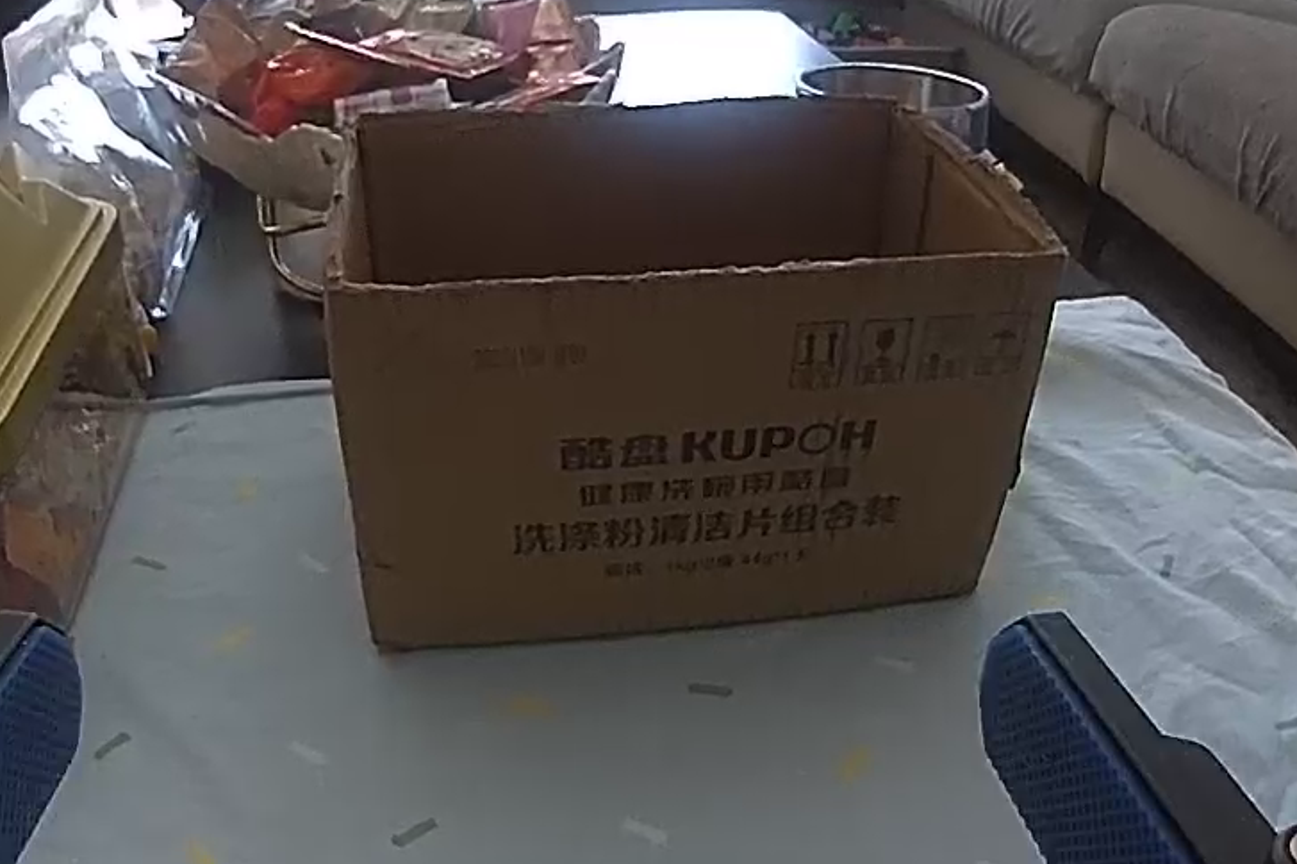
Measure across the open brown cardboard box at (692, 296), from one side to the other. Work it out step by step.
Real size ≈ 20.5 cm
Edge pixels: (686, 106), (705, 627)
Size in the image = √((705 - 686)² + (627 - 106)²) = 521 px
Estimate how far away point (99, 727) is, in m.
0.34
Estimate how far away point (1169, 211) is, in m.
1.22
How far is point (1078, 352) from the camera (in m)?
0.53
